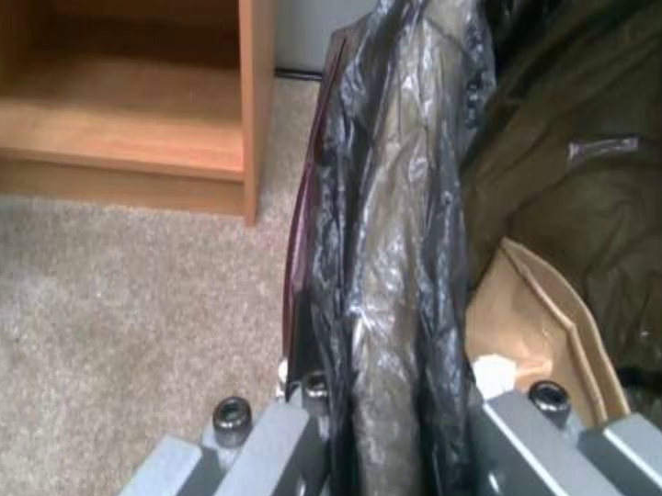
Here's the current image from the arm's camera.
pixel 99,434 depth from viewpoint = 43 centimetres
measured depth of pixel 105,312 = 51 centimetres
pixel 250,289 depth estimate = 56 centimetres
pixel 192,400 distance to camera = 46 centimetres
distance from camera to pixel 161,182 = 60 centimetres
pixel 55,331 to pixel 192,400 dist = 17 centimetres
